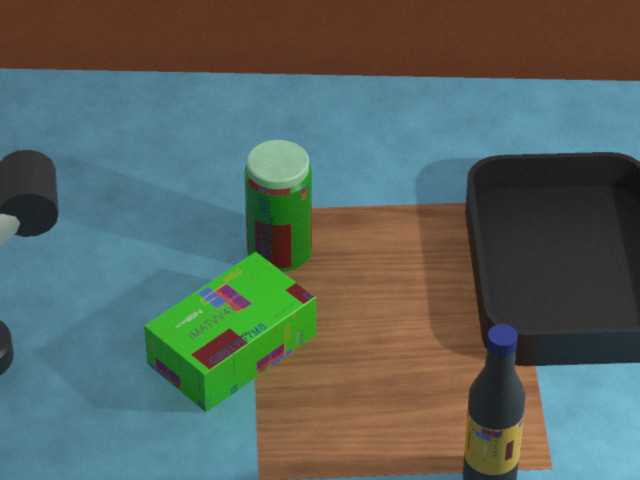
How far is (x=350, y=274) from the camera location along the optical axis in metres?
2.474

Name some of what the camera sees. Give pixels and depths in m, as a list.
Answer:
- box (230, 331): 2.318 m
- bottle (495, 412): 2.133 m

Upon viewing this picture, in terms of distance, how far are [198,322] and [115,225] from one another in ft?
0.864

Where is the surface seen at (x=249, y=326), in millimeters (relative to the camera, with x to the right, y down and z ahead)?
(-80, 99, 2323)

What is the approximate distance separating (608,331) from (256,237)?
0.434m

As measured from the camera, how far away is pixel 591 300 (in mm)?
2439

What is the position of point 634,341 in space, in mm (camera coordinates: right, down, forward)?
(362, 117, 2346)

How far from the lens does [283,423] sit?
230.7cm

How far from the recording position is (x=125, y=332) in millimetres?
2407

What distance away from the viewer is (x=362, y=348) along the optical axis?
238.8 cm

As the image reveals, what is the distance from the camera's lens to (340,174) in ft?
8.536

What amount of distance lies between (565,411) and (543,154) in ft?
1.242

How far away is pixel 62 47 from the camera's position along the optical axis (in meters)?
3.973

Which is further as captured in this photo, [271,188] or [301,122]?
[301,122]

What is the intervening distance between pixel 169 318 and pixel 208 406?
0.111 metres

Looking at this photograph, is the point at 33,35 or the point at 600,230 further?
the point at 33,35

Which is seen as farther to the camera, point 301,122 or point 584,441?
point 301,122

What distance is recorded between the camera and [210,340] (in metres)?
2.308
